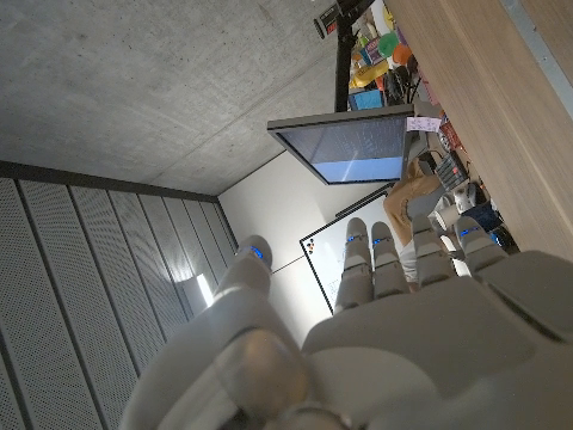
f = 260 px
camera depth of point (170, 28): 1.14 metres.
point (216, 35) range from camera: 1.24 metres.
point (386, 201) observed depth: 1.78 metres.
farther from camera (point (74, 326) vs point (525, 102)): Point (74, 326).
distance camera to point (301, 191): 2.47 metres.
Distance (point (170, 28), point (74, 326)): 1.20 metres.
